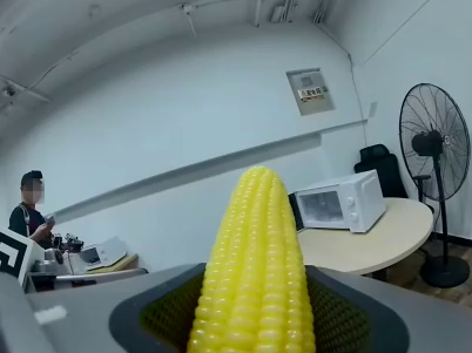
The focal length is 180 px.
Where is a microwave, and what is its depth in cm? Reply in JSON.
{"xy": [342, 206], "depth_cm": 85.1}
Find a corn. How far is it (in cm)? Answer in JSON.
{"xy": [251, 298], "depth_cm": 6.4}
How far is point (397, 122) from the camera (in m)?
1.55
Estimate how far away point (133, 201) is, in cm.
170.0
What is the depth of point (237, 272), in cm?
7.2
